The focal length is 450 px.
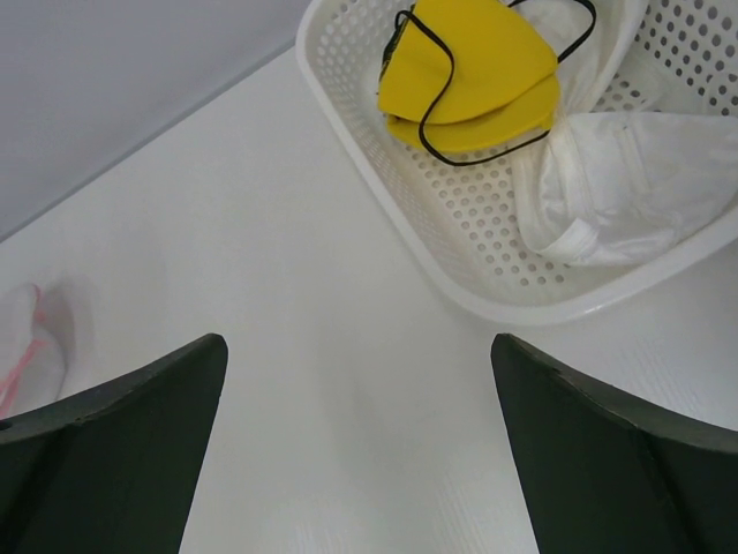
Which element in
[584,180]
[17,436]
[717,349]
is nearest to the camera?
[17,436]

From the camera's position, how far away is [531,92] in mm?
332

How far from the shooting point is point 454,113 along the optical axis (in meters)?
0.356

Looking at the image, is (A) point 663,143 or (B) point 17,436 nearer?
(B) point 17,436

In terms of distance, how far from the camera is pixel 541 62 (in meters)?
0.332

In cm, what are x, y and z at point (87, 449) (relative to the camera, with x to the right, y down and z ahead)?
(-4.8, 2.9, 7.6)

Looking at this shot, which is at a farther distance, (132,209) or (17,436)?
(132,209)

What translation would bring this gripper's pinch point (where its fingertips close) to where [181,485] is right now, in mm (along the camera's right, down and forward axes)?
(-44, 32, -34)

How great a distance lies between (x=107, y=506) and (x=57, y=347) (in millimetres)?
544

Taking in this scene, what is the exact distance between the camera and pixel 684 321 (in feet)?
0.948

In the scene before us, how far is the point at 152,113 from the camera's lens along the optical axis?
573 millimetres

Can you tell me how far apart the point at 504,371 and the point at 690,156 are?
237 millimetres

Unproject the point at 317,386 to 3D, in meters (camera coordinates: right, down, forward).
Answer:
(-0.043, 0.088, 0.377)

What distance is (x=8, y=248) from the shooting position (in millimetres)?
627

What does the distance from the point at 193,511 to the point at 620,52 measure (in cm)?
49.1

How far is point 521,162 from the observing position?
34.7 cm

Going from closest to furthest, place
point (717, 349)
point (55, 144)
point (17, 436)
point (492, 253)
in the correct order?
point (17, 436)
point (717, 349)
point (492, 253)
point (55, 144)

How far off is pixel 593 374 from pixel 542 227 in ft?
0.344

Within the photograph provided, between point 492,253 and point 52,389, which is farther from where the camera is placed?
point 52,389

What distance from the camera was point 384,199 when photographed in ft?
0.990

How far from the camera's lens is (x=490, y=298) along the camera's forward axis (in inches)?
10.27

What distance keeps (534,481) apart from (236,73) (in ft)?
1.887

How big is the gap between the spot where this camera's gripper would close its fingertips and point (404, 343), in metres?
0.214

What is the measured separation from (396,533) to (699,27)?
394 millimetres

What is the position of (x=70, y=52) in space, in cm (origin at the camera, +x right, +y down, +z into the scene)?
(-31.9, -24.4, 47.8)

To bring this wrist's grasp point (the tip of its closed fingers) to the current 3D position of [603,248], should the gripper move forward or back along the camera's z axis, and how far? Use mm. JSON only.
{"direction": "forward", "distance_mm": 117}

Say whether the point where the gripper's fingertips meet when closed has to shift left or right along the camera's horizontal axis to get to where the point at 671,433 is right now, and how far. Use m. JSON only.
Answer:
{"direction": "right", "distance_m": 0.054}
